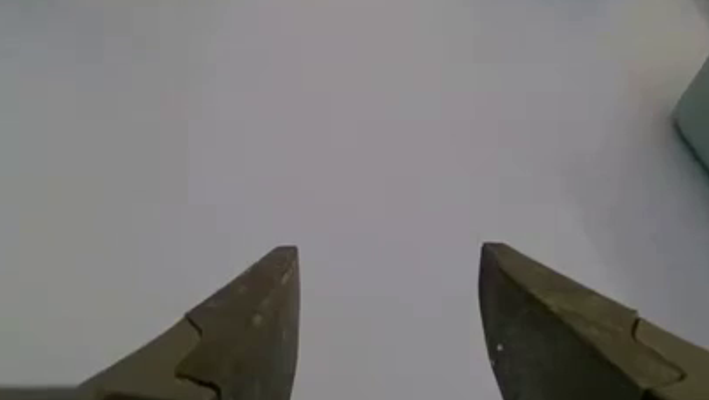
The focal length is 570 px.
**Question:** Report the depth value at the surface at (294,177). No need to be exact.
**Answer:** 30 centimeters

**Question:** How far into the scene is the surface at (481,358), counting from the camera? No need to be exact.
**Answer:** 27 centimeters

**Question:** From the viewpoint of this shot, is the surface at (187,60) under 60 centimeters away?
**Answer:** yes

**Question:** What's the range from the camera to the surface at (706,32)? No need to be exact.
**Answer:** 45 centimeters

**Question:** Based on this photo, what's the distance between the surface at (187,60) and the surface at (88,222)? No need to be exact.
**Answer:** 12 centimeters

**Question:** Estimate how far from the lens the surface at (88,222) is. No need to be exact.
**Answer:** 27 centimeters

